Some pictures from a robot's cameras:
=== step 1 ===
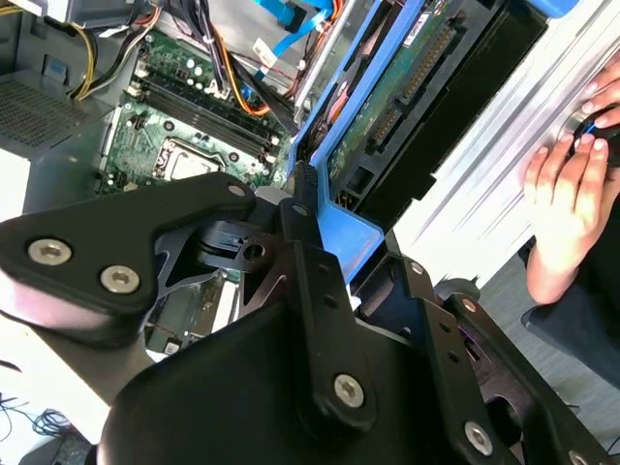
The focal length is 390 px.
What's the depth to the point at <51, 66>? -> 38.3 centimetres.
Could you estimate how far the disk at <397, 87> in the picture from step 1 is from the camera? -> 12.5 centimetres.
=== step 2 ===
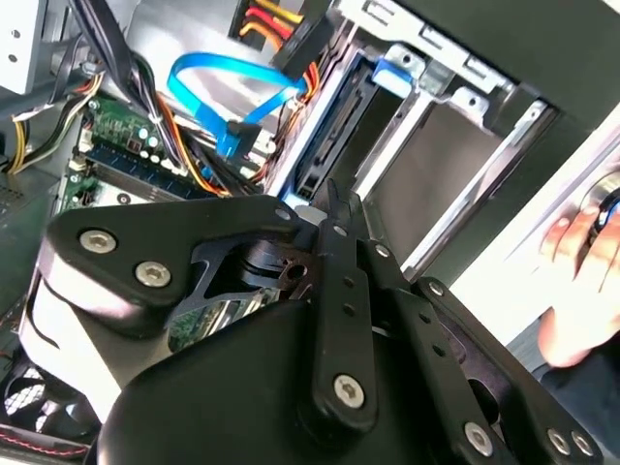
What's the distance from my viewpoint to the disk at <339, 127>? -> 18.0 centimetres.
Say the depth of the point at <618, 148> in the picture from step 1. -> 39.6 centimetres.
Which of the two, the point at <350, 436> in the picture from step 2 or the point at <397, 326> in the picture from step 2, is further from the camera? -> The point at <397, 326> in the picture from step 2.
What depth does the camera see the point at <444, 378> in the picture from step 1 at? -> 8.0 centimetres.
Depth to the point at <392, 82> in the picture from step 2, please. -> 16.0 centimetres.
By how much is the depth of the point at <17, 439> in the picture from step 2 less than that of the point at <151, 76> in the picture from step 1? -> 8.4 centimetres.
